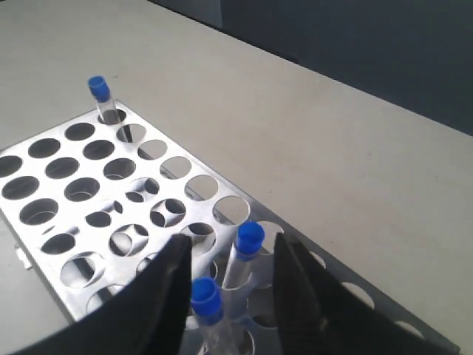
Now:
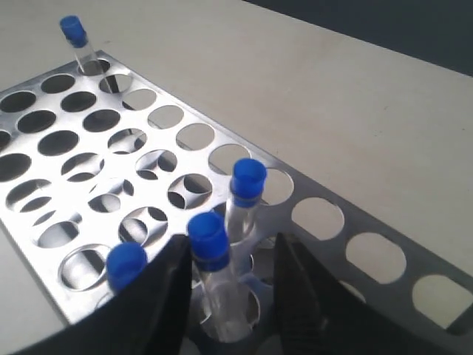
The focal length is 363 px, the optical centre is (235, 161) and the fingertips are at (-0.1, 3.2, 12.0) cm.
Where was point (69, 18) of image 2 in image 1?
[96, 78]
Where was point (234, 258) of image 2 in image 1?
[231, 303]
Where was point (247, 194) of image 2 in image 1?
[248, 252]
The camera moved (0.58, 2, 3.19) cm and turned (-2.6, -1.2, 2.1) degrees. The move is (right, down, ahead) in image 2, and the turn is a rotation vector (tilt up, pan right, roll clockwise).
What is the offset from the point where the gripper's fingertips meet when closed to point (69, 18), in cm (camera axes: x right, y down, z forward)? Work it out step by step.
In image 1: (96, 78)
Lens distortion: small
Without the rotation = (96, 78) rotated by (2.6, 1.2, -2.1) degrees = (100, 66)
Parallax in y = 66 - 18 = 48 px
Pixels from centre = 66 - 161 = -95 px
Depth = (focal length * move down - pixels from centre * move ahead) / parallax = (363 * 2 - (-95) * 3.19) / 48 = (726 - (-303.05)) / 48 = 1029.05 / 48 = 21.4 cm
Right of the camera = (x - centre x) * depth / focal length = (69 - 235) * 21.4 / 363 = -9.8 cm
Down from the camera = (y - centre y) * depth / focal length = (18 - 161) * 21.4 / 363 = -8.4 cm
Offset = (right, down, depth) - fingertips = (-9.8, -8.4, 21.4) - (-0.1, 3.2, 12.0) = (-9.7, -11.6, 9.4) cm
Between the fingers? no
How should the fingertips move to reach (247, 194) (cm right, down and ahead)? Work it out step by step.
In image 1: (248, 252)
Lens distortion: small
Without the rotation = (248, 252) rotated by (2.6, 1.2, -2.1) degrees = (258, 234)
Parallax in y = 234 - 194 = 40 px
Pixels from centre = 234 - 161 = 73 px
Depth = (focal length * move down - pixels from centre * move ahead) / parallax = (363 * 2 - 73 * 3.19) / 40 = (726 - 232.87) / 40 = 493.13 / 40 = 12.3 cm
Right of the camera = (x - centre x) * depth / focal length = (247 - 235) * 12.3 / 363 = 0.4 cm
Down from the camera = (y - centre y) * depth / focal length = (194 - 161) * 12.3 / 363 = 1.1 cm
Offset = (right, down, depth) - fingertips = (0.4, 1.1, 12.3) - (-0.1, 3.2, 12.0) = (0.5, -2.1, 0.3) cm
Between the fingers? no
